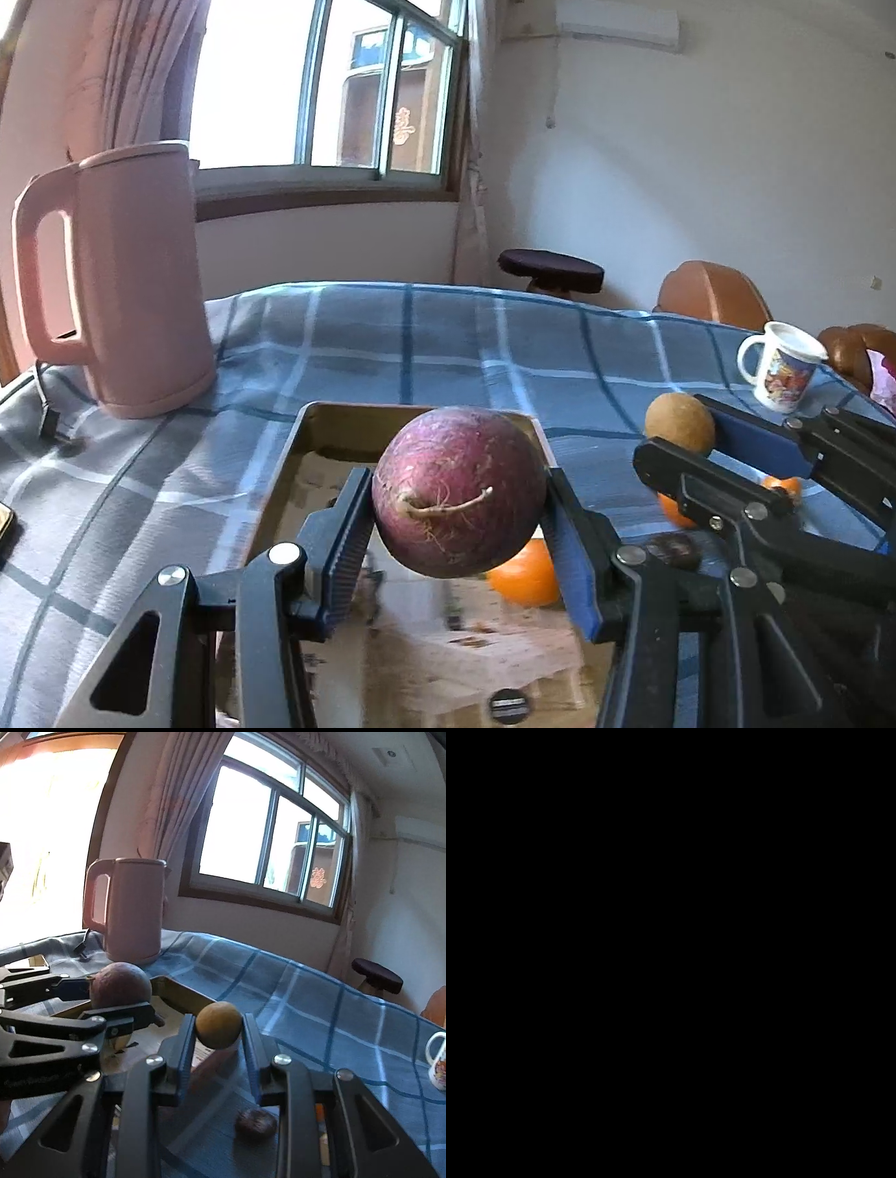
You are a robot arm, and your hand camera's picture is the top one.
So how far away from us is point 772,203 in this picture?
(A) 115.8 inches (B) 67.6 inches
B
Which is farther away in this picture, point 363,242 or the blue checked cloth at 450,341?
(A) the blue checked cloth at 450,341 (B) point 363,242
B
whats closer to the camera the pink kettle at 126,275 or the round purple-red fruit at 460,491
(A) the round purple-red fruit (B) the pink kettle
A
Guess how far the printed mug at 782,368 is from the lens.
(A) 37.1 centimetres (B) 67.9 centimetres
A
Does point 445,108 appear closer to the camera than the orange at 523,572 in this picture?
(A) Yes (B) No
B
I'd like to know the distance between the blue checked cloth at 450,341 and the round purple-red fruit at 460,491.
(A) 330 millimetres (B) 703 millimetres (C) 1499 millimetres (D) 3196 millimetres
A
